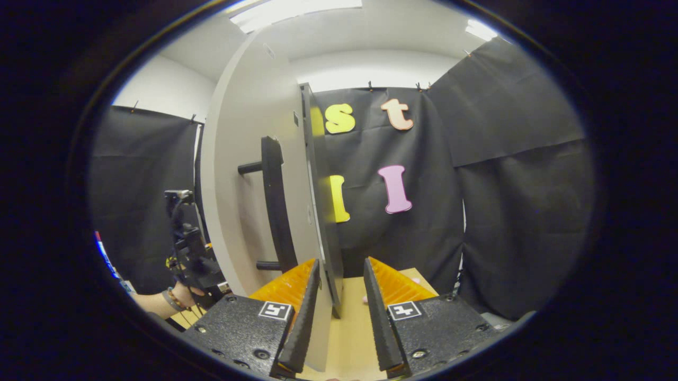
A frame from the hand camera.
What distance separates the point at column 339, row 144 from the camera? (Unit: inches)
I'd estimate 17.5 inches.
